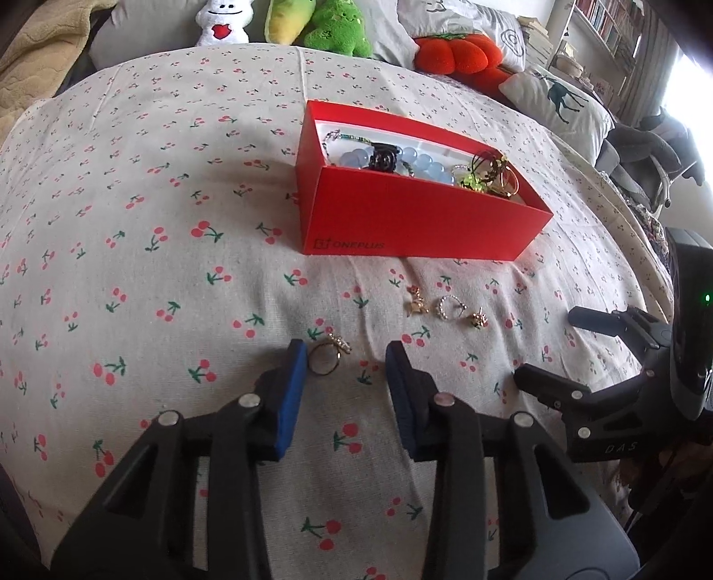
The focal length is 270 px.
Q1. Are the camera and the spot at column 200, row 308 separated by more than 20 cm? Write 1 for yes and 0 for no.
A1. 0

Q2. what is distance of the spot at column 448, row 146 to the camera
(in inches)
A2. 7.8 in.

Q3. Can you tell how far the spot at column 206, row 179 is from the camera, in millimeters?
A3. 158 mm.

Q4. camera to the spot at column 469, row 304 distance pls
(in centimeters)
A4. 15.8 cm.

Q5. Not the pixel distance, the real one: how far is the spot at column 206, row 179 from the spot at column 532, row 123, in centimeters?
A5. 69.0 cm.

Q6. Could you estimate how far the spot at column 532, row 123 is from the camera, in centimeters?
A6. 45.7 cm.

